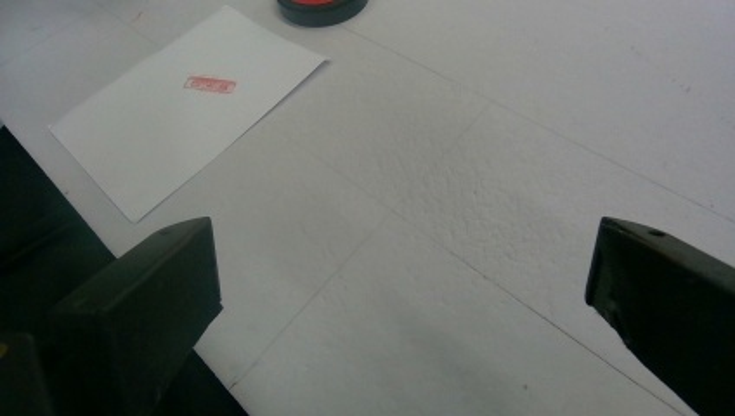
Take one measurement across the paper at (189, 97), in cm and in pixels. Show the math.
True span ≈ 14.7 cm
Edge pixels: (92, 175), (270, 33)
Apparent span = √((270 − 92)² + (175 − 33)²) = 228 px
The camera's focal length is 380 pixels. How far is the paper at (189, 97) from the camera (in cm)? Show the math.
Depth = focal length × true span ÷ apparent span = 380 × 14.7 ÷ 228 = 24.5 cm
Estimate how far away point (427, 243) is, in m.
0.180
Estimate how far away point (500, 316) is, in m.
0.161
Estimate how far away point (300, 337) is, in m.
0.165
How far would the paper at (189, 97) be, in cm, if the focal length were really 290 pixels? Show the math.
Depth = focal length × true span ÷ apparent span = 290 × 14.7 ÷ 228 = 18.7 cm
